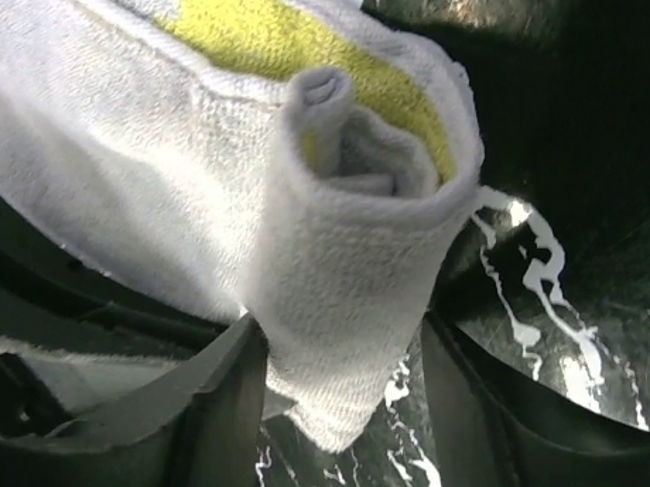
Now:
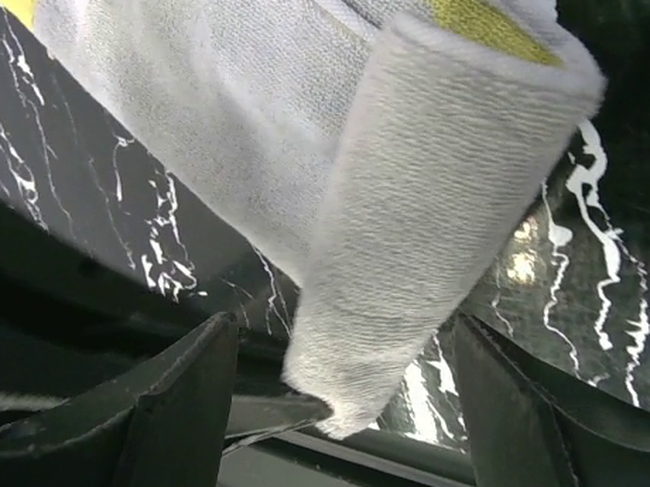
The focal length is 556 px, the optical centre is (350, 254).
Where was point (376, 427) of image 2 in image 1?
out of view
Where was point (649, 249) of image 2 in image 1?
[633, 348]
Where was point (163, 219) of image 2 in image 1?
hidden
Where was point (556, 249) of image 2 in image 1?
[525, 349]
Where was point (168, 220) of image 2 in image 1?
hidden
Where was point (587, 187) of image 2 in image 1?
[547, 283]
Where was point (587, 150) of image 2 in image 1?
[539, 243]
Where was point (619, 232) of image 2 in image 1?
[595, 330]
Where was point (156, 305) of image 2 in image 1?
moved
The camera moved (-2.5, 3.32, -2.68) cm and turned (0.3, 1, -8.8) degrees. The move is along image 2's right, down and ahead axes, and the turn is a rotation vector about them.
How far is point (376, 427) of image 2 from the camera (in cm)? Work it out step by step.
Same point in image 1: out of view, so can't triangulate
Depth ≈ 26.0 cm
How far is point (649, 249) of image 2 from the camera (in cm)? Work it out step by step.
Same point in image 1: (633, 348)
Lens distortion: small
Corrected for the turn = (633, 348) rotated by (-0.3, -1, 8.8) degrees = (603, 391)
Parallax in y = 391 − 249 = 142 px
Pixels from centre = 391 − 254 = 137 px
Depth = (focal length × move down − pixels from centre × move ahead) / parallax = (556 × 3.32 − 137 × (-2.68)) / 142 = (1845.92 − (-367.16)) / 142 = 2213.08 / 142 = 15.6 cm
